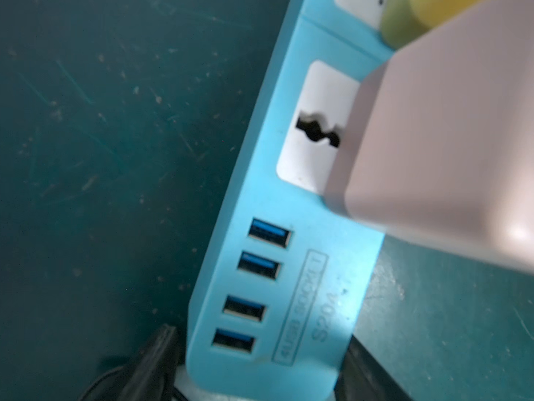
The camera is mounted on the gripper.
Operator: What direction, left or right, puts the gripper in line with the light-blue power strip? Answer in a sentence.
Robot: Horizontally, the light-blue power strip is offset from the gripper to the right.
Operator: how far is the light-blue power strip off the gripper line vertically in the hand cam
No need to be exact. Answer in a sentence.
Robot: To bring the jaws onto the light-blue power strip vertically in the wrist view, the gripper should travel 38 mm up.
